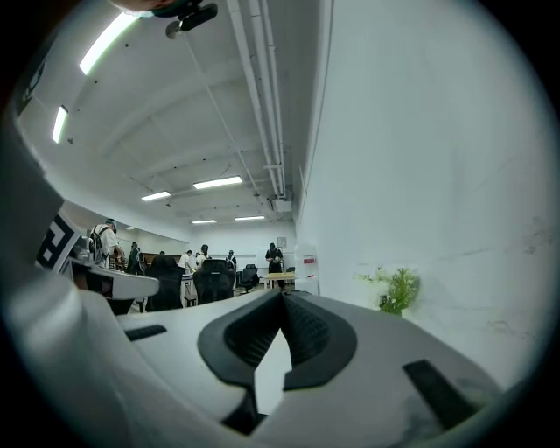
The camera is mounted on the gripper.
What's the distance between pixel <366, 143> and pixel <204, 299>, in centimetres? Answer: 212.8 centimetres
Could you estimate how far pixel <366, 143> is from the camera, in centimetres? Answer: 43.3 centimetres
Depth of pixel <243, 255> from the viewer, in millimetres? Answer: 5673 millimetres
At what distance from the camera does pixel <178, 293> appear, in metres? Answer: 1.428 metres
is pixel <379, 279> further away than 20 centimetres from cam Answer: yes
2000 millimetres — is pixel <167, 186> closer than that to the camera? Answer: no
